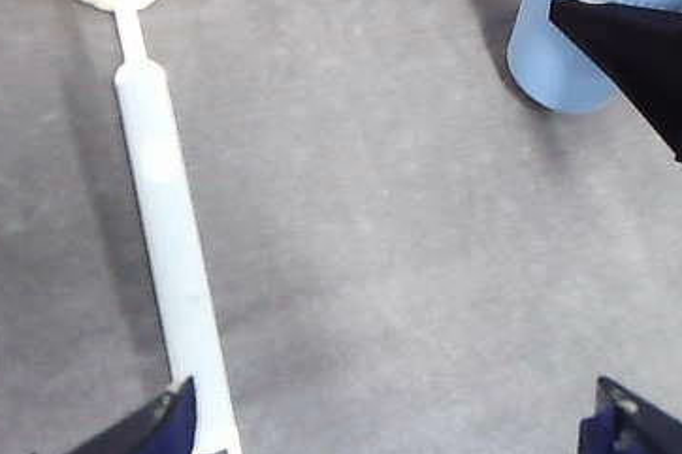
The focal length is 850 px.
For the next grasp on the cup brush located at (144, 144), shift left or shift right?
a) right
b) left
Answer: b
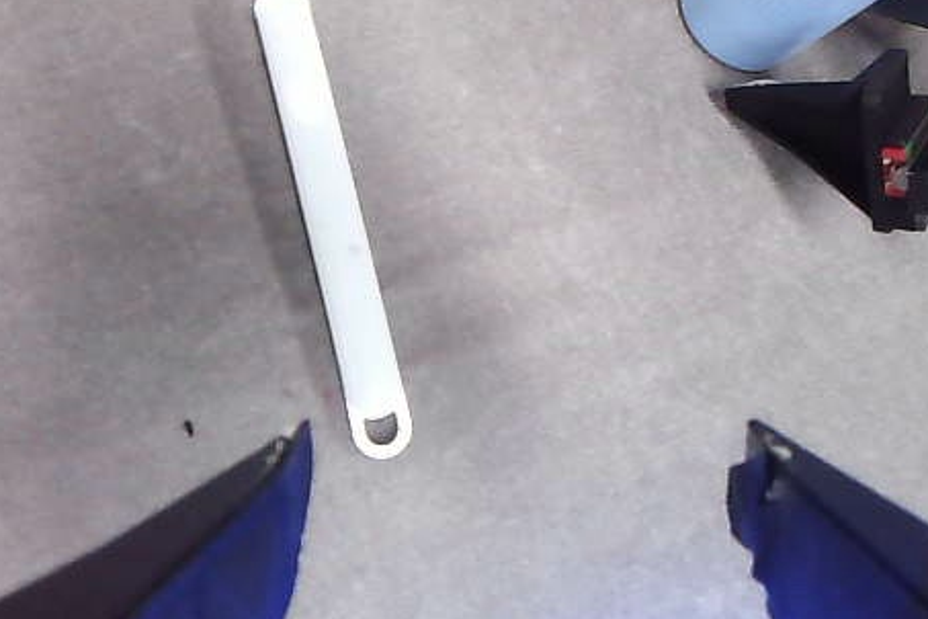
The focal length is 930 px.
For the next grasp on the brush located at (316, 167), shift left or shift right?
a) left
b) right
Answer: a
